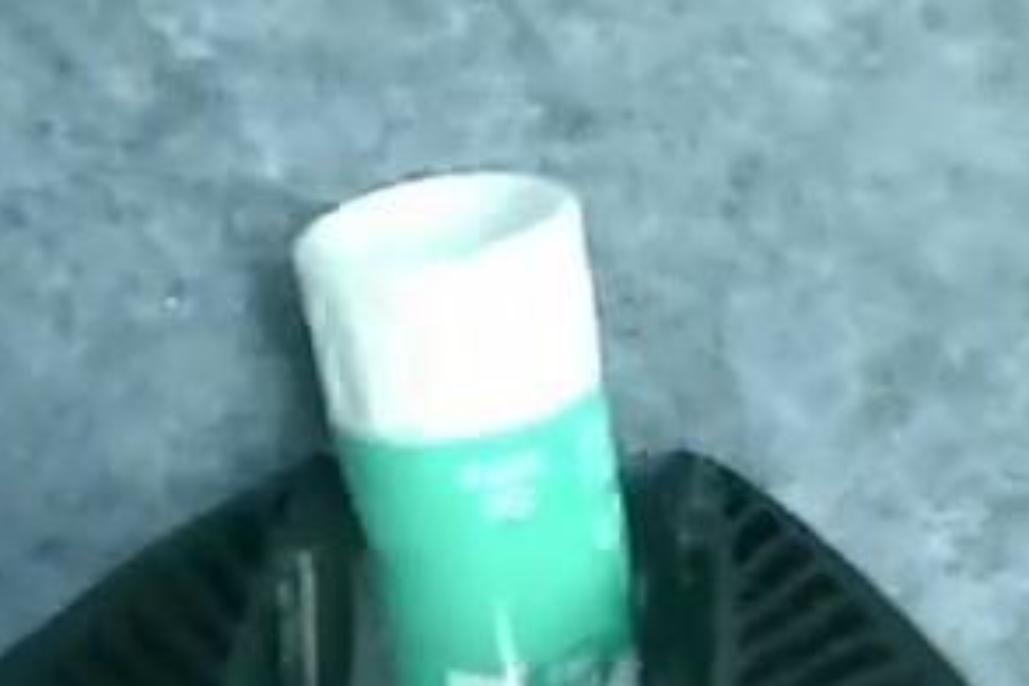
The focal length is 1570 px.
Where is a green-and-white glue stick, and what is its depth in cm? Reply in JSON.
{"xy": [442, 285], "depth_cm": 10.3}
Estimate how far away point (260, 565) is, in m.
0.110
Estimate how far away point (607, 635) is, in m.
0.114
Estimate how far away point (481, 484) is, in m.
0.108
